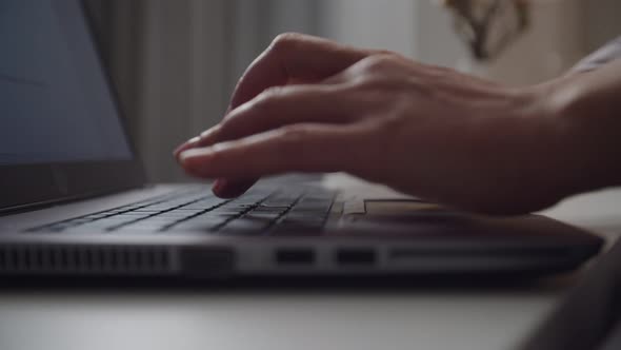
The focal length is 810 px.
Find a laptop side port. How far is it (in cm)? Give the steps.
Position in the image: (295, 256)
Opposite edges: (275, 256), (315, 256)
Size in pixels = 315 - 275 = 40 px
Actual size ~ 1.3 cm
Distance = focal length * actual size / size in pixels = 810 * 1.3 / 40 = 26.3 cm
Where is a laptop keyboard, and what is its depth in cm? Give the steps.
Position in the image: (212, 214)
Opposite edges: (28, 231), (329, 208)
Size in pixels = sqrt((329 - 28)**2 + (231 - 208)**2) = 302 px
Actual size ~ 12.1 cm
Distance = focal length * actual size / size in pixels = 810 * 12.1 / 302 = 32.5 cm
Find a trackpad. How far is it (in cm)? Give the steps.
Position in the image: (402, 216)
Opposite edges: (344, 217), (466, 216)
Size in pixels = sqrt((466 - 344)**2 + (217 - 216)**2) = 122 px
Actual size ~ 4.5 cm
Distance = focal length * actual size / size in pixels = 810 * 4.5 / 122 = 29.9 cm
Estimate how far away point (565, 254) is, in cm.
25.7
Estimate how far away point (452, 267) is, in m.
0.254
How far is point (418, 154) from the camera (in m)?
0.273
